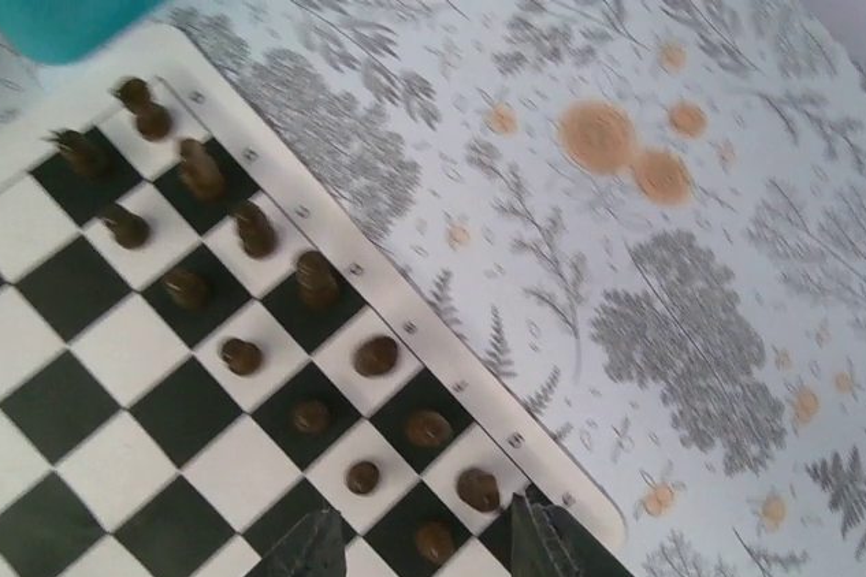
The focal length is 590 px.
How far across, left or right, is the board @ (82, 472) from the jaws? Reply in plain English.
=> About 15.3 cm left, I think.
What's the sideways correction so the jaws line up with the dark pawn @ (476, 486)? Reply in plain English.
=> Best guess: 1.6 cm right.
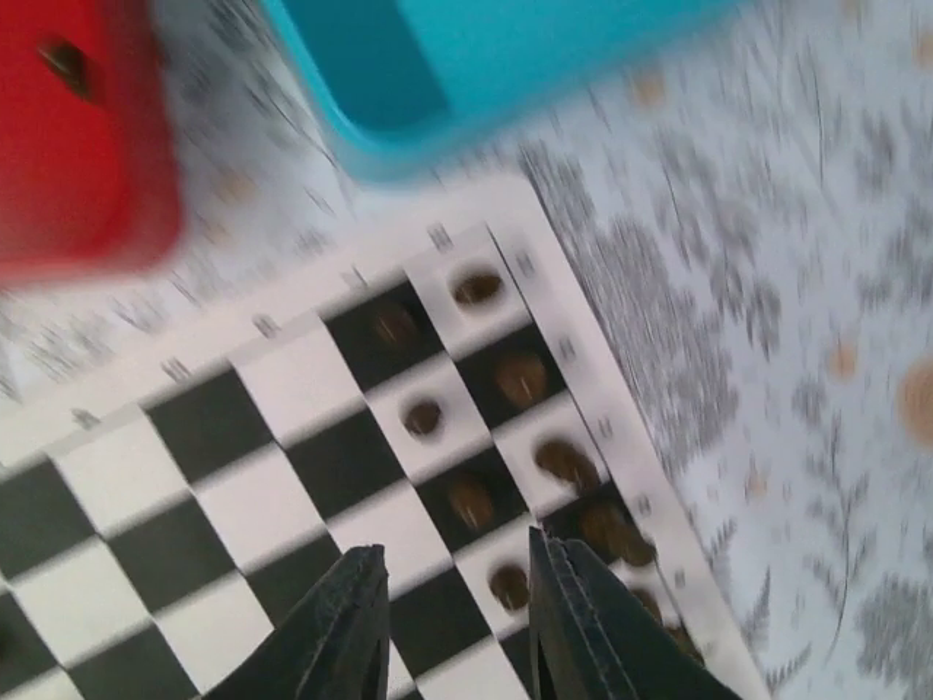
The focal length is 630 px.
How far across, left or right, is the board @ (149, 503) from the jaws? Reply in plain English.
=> About 12.2 cm left, I think.
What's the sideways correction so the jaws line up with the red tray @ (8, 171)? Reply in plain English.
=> Best guess: 16.6 cm left.
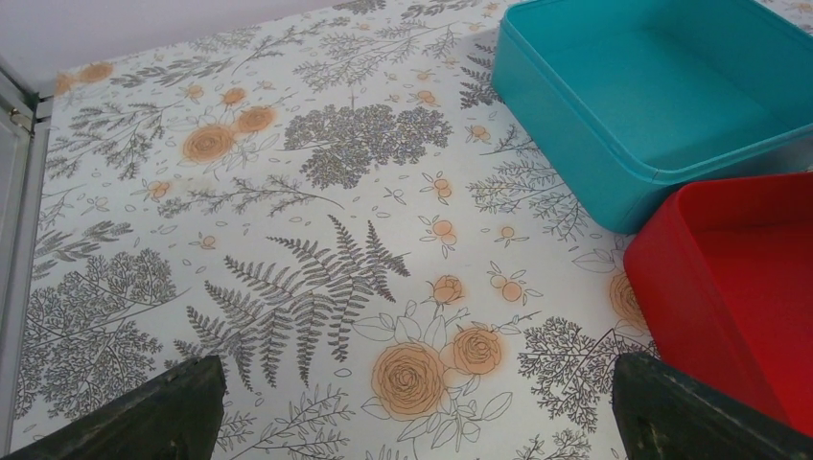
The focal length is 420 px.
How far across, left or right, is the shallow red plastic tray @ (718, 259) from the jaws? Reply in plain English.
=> About 18.9 cm right, I think.
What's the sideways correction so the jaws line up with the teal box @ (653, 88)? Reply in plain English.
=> Best guess: 19.8 cm right.
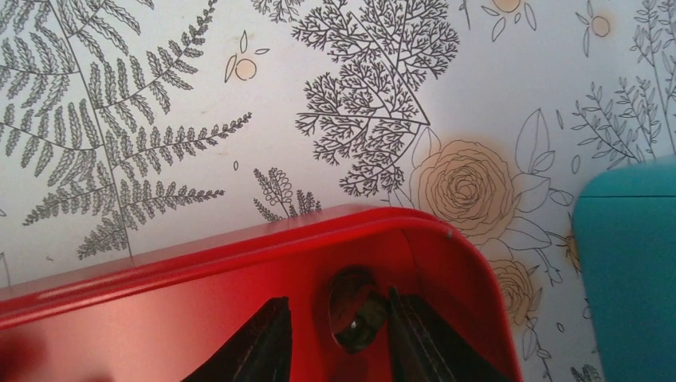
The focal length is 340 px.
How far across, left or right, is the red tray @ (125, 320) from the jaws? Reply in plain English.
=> About 7.1 cm left, I think.
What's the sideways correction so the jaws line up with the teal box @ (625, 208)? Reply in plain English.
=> Best guess: 9.3 cm right.
